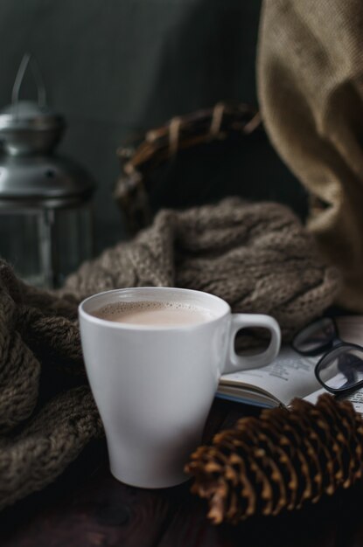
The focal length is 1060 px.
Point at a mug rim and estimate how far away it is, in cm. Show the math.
Location: (150, 328)
Endpoints: (78, 308), (230, 308)
Size in the image = 230 - 78 = 152 px
True size ~ 8.8 cm
Depth = focal length * true size / size in the image = 1060 * 8.8 / 152 = 61.4 cm
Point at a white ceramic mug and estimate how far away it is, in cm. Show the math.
Location: (161, 378)
Endpoints: (117, 478), (198, 291)
Size in the image = sqrt((198 - 117)**2 + (478 - 291)**2) = 204 px
True size ~ 11.7 cm
Depth = focal length * true size / size in the image = 1060 * 11.7 / 204 = 60.8 cm
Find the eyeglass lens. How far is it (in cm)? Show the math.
Location: (315, 336)
Endpoints: (295, 349), (334, 324)
Size in the image = sqrt((334 - 295)**2 + (349 - 324)**2) = 46 px
True size ~ 3.5 cm
Depth = focal length * true size / size in the image = 1060 * 3.5 / 46 = 80.7 cm
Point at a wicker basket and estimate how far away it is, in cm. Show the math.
Location: (170, 148)
Endpoints: (115, 197), (247, 105)
Size in the image = sqrt((247 - 115)**2 + (197 - 105)**2) = 161 px
True size ~ 14.8 cm
Depth = focal length * true size / size in the image = 1060 * 14.8 / 161 = 97.4 cm
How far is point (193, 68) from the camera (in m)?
1.018
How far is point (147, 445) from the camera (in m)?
0.616
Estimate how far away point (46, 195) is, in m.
0.909
